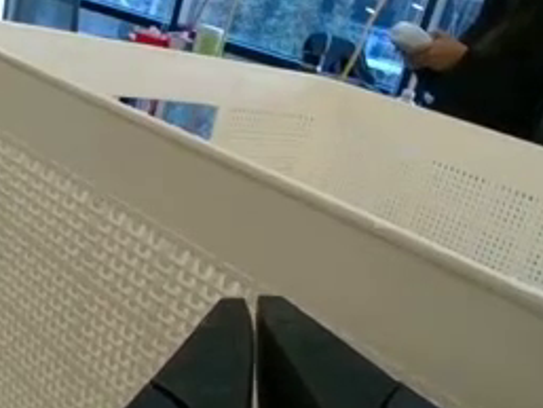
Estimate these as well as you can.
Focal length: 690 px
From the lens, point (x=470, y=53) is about 202.1 cm away.
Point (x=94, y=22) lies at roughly 425.0 cm from the camera.
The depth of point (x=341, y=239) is 12.8 cm.
